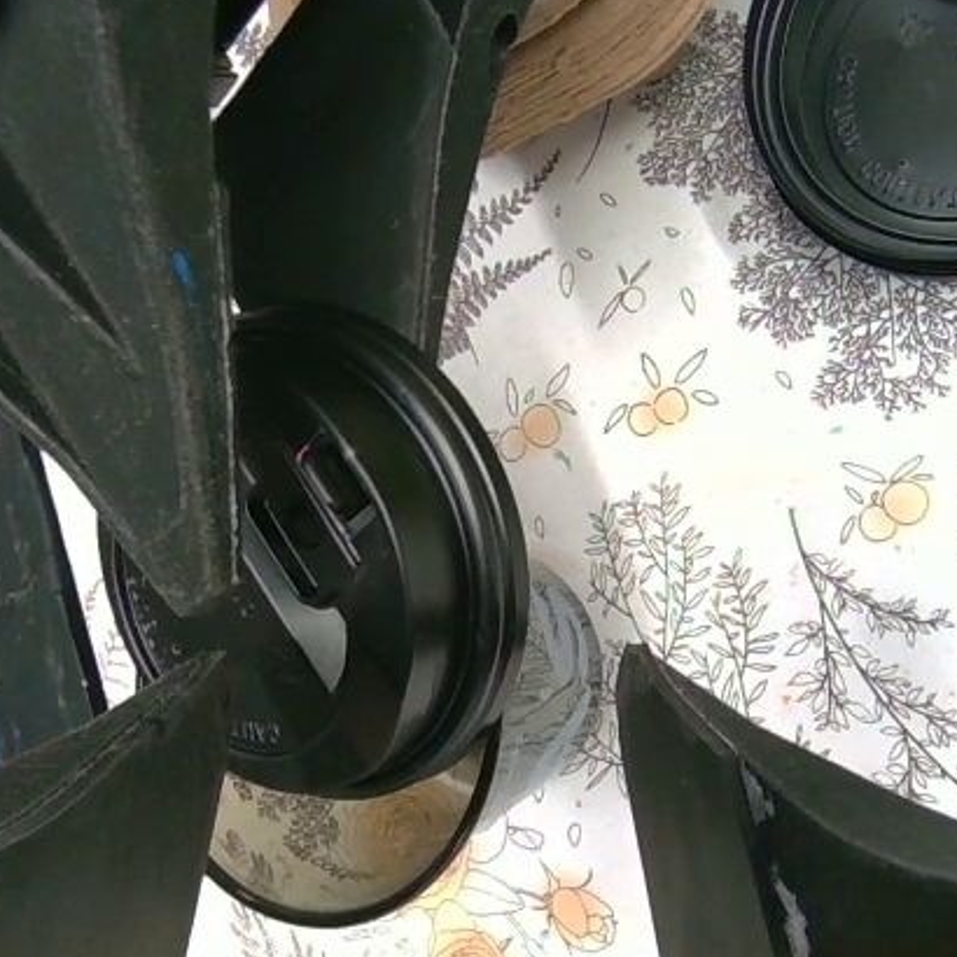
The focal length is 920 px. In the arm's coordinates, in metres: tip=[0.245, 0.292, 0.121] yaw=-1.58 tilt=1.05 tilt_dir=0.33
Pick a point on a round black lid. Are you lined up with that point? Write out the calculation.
Round black lid: pixel (948, 127)
Spot straight below the gripper: (424, 674)
Gap right in the image ≈ 0.078 m
Gap up in the image ≈ 0.111 m
Image right, in the arm's axes = (cos(yaw), sin(yaw)) = (cos(-1.58), sin(-1.58)) = (-0.009, -1.000)
Image up, in the arm's axes = (-sin(yaw), cos(yaw)) = (1.000, -0.009)
Move = gap right · image right + gap up · image up = 0.078 · (-0.009, -1.000) + 0.111 · (1.000, -0.009) = (0.110, -0.079) m
Target = tip + move = (0.245, 0.292) + (0.110, -0.079) = (0.355, 0.213) m
Length of the move = √(0.110² + (-0.079)²) = 0.135 m
Lined up (within 0.02 m)? 0.135 ≥ 0.02, so no
